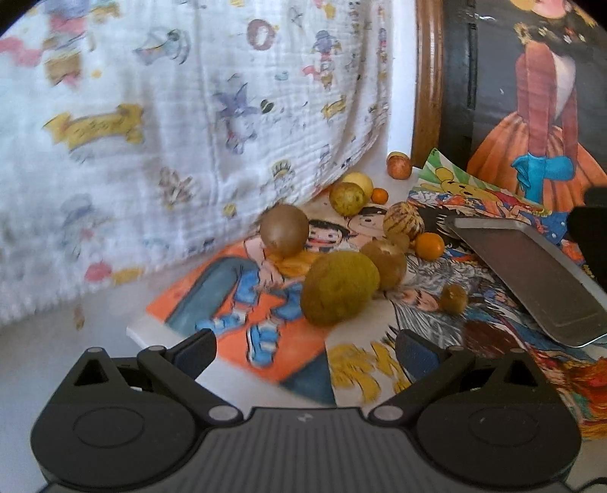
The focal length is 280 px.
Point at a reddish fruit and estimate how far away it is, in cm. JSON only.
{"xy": [399, 165], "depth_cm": 62.2}
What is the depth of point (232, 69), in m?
0.195
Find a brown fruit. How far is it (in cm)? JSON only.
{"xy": [384, 264], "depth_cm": 24.6}
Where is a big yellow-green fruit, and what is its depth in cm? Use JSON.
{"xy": [340, 288], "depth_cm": 20.3}
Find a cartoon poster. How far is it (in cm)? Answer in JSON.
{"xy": [242, 303], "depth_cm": 23.6}
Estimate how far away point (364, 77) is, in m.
0.436
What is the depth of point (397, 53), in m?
0.577
